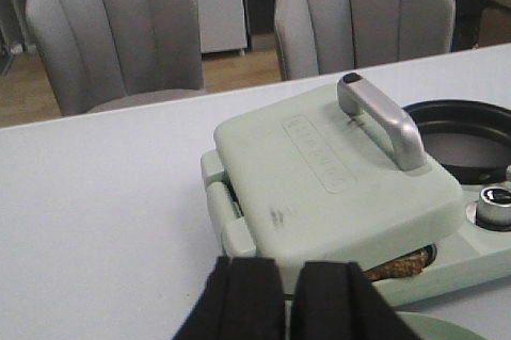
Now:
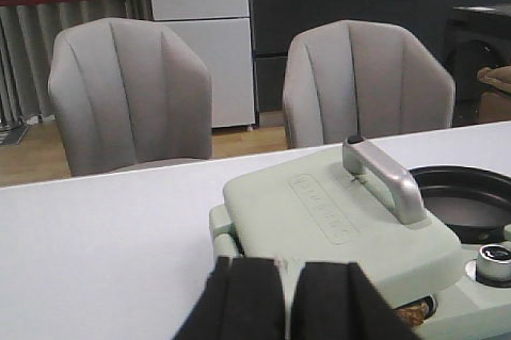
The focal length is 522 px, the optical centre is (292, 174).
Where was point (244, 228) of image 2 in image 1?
[237, 177]
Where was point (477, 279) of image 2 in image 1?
[477, 223]
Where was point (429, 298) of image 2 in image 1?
[429, 247]
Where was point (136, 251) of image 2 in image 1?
[128, 196]
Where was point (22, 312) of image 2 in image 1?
[16, 265]
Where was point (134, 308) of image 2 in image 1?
[130, 257]
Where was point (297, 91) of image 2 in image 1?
[289, 14]
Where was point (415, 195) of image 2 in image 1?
[415, 140]
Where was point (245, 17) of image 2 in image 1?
out of view
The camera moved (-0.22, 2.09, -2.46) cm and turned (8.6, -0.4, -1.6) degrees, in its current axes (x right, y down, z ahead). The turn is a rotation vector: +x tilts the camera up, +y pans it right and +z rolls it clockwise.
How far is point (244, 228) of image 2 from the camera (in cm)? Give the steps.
In image 1: (237, 177)
Lens distortion: small
Without the rotation = (237, 177) rotated by (-8.6, 0.4, 1.6) degrees = (239, 254)
Disparity in y = 254 − 228 = 26 px
Pixels from centre = 254 − 174 = 80 px
Depth = (focal length × move down − pixels from centre × move ahead) ÷ disparity = (522 × 2.09 − 80 × (-2.46)) ÷ 26 = (1090.98 − (-196.8)) ÷ 26 = 1287.78 ÷ 26 = 49.5 cm
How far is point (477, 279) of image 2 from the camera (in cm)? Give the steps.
In image 1: (477, 223)
Lens distortion: small
Without the rotation = (477, 223) rotated by (-8.6, 0.4, 1.6) degrees = (484, 309)
Disparity in y = 309 − 279 = 30 px
Pixels from centre = 309 − 174 = 135 px
Depth = (focal length × move down − pixels from centre × move ahead) ÷ disparity = (522 × 2.09 − 135 × (-2.46)) ÷ 30 = (1090.98 − (-332.1)) ÷ 30 = 1423.08 ÷ 30 = 47.4 cm
